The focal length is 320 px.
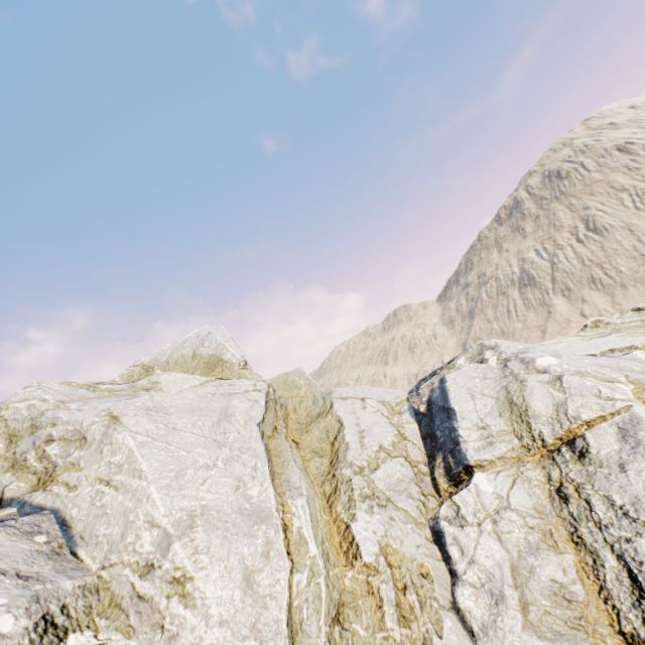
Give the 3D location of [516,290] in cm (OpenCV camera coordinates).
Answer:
(4053, -663, 6738)

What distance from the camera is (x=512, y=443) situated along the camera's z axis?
7777 mm

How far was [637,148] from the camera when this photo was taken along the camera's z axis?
61.5 metres

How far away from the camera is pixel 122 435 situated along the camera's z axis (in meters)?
6.83

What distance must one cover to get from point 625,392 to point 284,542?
318 inches

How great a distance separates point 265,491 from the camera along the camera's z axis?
6.71 m

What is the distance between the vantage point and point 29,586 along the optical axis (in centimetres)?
488

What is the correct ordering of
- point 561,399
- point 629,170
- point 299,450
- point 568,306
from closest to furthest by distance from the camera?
point 561,399 → point 299,450 → point 568,306 → point 629,170

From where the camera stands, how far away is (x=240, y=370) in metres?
10.8

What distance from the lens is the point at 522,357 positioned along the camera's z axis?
950cm

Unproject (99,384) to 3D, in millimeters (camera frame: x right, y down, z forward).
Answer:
(-6608, 1835, 9547)

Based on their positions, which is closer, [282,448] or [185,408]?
[185,408]

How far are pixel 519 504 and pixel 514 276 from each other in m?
74.9

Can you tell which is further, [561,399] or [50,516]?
[561,399]

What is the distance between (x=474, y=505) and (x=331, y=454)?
3804mm

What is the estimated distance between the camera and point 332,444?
31.5ft

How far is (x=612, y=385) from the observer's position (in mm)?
7742

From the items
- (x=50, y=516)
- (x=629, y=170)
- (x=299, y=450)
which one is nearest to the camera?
(x=50, y=516)

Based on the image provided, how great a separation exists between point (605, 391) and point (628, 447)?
1351mm

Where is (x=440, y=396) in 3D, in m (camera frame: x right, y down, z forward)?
(3.69, 2.31, 10.04)

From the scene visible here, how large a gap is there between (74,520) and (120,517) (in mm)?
1052

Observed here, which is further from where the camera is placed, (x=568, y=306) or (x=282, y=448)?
(x=568, y=306)

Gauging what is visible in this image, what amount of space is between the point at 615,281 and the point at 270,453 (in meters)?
62.3
